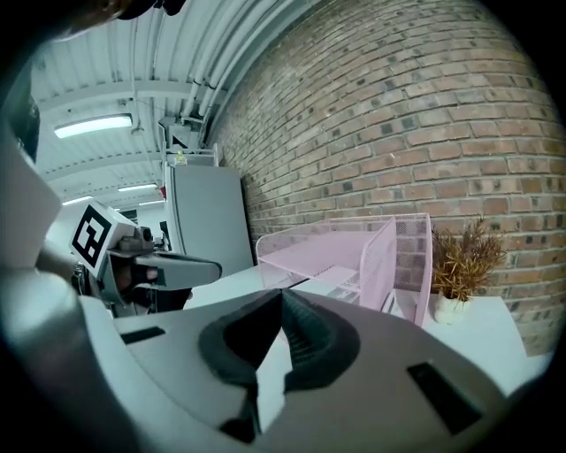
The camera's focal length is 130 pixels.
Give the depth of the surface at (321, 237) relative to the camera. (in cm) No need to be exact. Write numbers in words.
forty-one centimetres
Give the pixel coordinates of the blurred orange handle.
no blurred orange handle visible
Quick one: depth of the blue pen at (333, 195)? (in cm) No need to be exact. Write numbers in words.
not in frame
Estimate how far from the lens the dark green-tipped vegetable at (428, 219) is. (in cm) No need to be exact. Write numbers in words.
dark green-tipped vegetable not visible
